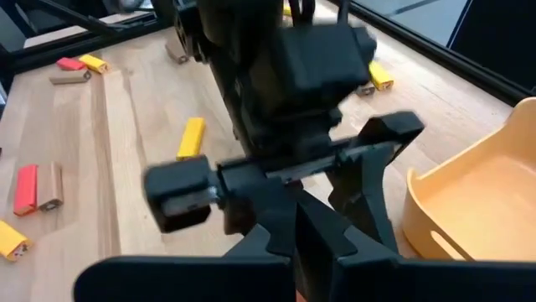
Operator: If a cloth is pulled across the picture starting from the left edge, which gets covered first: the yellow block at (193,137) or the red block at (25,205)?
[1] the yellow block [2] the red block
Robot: 2
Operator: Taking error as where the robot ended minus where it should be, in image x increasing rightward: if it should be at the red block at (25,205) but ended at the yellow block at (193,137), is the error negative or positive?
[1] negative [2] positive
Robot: 2
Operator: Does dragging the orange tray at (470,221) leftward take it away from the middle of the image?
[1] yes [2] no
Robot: 2
